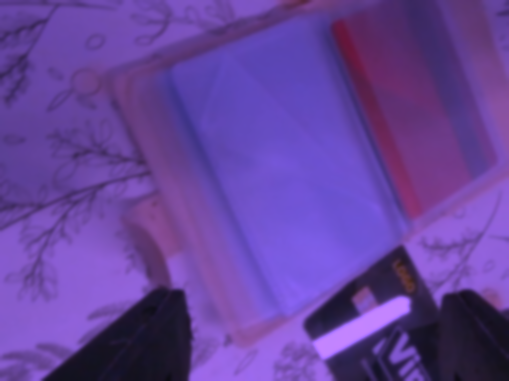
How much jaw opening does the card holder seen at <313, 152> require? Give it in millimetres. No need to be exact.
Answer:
99 mm
